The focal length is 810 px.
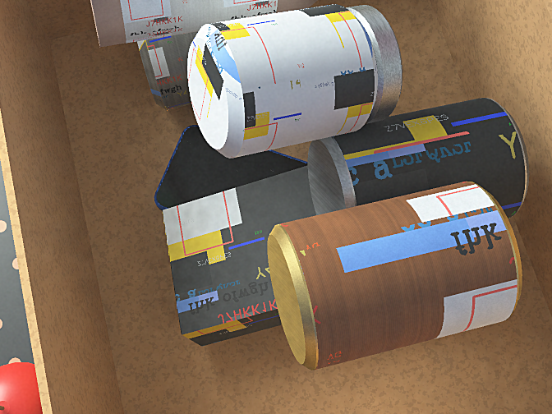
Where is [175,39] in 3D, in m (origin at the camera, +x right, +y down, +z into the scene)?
(-0.067, -0.112, 0.540)

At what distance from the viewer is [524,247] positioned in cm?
56.0

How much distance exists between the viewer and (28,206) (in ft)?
1.402

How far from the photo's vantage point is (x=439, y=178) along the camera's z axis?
0.444 m

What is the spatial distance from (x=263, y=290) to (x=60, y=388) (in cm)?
14.9

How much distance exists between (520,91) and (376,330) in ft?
0.654

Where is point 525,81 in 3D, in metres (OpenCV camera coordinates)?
(0.147, -0.074, 0.483)

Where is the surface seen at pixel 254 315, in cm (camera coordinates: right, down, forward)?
(-1.3, 6.6, 49.7)

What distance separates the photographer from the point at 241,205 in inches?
20.73

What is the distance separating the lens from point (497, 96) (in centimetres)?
53.5

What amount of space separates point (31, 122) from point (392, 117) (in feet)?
0.710

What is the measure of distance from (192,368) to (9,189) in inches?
7.69

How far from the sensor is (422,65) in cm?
60.7

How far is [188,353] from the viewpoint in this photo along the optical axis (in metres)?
0.545

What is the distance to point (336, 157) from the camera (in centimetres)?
44.0

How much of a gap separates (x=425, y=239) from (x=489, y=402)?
7.73 inches

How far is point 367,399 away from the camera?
532mm
